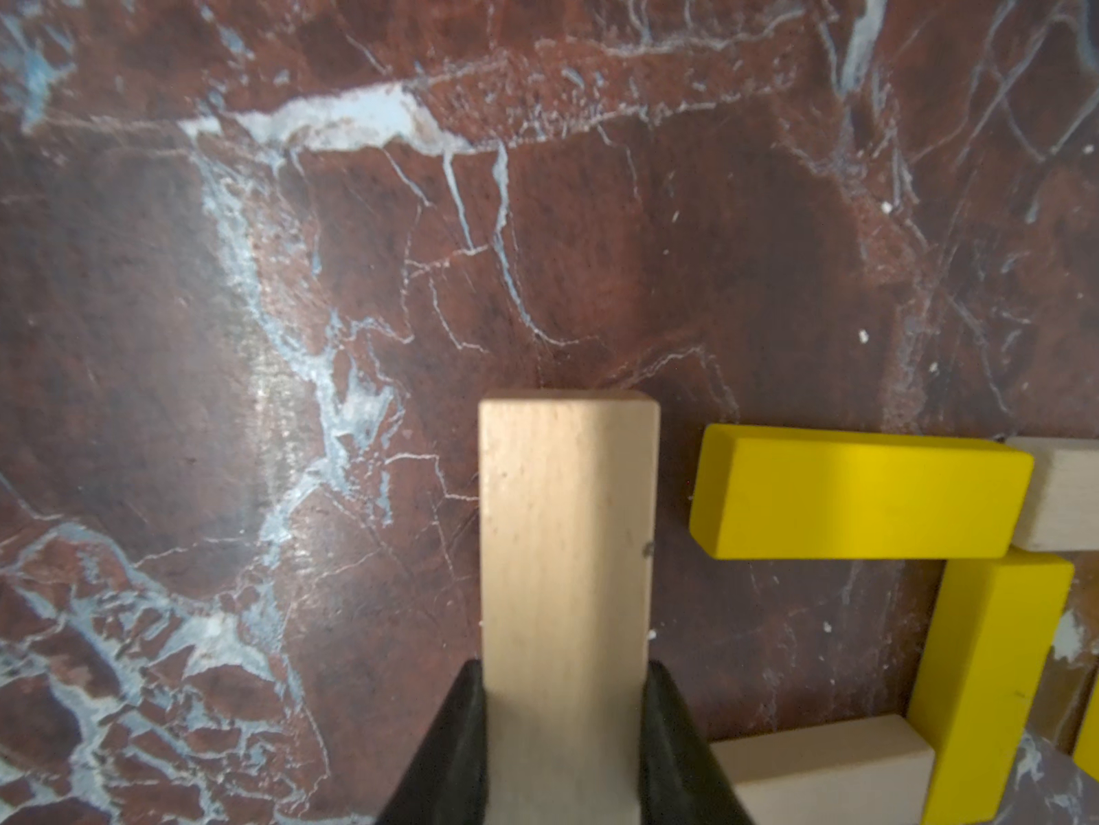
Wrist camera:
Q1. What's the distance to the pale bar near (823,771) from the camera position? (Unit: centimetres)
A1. 14.0

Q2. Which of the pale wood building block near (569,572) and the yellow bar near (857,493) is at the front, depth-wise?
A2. pale wood building block

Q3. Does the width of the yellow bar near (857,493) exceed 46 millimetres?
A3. no

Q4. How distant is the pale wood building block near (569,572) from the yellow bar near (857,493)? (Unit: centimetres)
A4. 8.6

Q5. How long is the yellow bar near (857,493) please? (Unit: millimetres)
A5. 94

